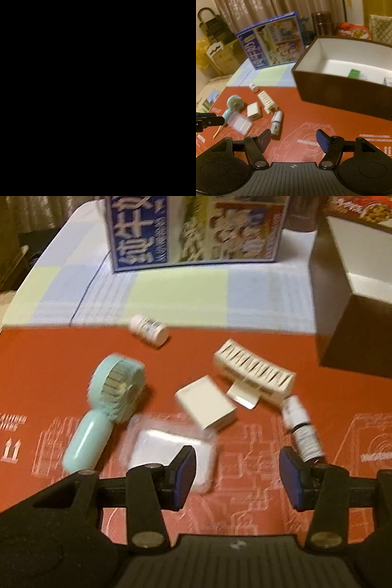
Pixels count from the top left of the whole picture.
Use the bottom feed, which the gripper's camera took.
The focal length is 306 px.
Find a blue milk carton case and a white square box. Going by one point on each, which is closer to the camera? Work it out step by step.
Blue milk carton case: pixel (202, 197), depth: about 37.5 cm
White square box: pixel (206, 405), depth: about 29.8 cm
Comparison: 29.8 < 37.5
Closer: white square box
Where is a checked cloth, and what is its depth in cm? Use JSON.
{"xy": [177, 291], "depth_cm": 43.3}
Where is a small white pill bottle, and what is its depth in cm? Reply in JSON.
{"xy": [149, 329], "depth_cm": 35.4}
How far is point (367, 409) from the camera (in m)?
0.350
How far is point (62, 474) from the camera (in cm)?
25.6
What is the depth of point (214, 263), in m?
0.480
